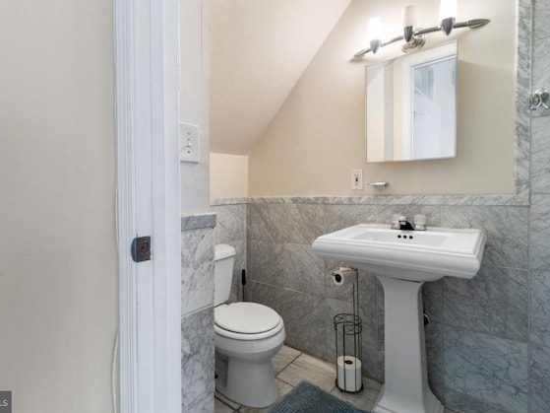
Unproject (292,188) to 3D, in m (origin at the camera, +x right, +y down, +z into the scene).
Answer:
(0.12, -0.13, 2.11)

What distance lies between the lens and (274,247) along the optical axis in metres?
2.18

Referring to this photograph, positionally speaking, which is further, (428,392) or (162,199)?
(428,392)

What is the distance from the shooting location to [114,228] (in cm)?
66

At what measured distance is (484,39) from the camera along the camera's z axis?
1.45 meters

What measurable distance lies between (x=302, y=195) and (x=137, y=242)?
59.8 inches

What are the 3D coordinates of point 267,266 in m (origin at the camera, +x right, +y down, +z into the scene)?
(-0.06, 0.45, 2.22)

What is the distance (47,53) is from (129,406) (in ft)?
2.55

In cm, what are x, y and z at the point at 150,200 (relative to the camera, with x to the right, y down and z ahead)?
(-28, -1, 65)

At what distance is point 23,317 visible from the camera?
54 centimetres

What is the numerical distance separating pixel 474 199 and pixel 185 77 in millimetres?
1420

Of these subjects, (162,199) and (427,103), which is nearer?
(162,199)

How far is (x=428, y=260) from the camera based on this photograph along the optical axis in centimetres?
111

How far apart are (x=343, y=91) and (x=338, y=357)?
5.42ft

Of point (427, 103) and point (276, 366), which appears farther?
point (276, 366)

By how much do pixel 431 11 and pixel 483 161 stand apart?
82 cm

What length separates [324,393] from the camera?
1.63 meters

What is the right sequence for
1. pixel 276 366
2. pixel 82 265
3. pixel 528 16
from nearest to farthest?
pixel 82 265 < pixel 528 16 < pixel 276 366

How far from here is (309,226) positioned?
2014mm

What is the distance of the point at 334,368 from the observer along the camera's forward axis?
6.19ft

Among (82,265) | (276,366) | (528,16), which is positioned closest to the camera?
(82,265)

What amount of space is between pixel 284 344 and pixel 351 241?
4.06ft

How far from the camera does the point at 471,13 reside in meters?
1.47
